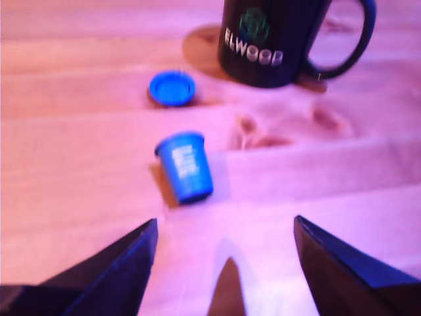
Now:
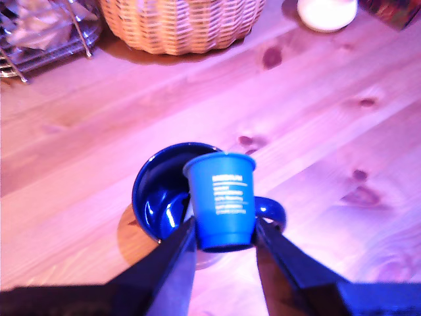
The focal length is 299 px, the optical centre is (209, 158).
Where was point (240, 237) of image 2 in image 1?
moved
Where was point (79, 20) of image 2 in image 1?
out of view
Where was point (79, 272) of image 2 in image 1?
[140, 50]
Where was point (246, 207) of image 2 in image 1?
moved
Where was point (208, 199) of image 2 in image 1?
moved
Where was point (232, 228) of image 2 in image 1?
moved
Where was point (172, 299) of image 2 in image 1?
on the gripper
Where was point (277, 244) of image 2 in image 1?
on the gripper
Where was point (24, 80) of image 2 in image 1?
out of view
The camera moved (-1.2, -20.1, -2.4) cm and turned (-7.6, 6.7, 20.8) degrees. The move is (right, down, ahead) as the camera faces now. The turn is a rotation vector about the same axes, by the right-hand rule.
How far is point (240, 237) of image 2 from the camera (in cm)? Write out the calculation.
In image 1: it moved, so can't triangulate
Depth by eye ≈ 11.7 cm
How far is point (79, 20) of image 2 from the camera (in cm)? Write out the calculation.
In image 1: out of view, so can't triangulate
Depth by eye ≈ 35.3 cm
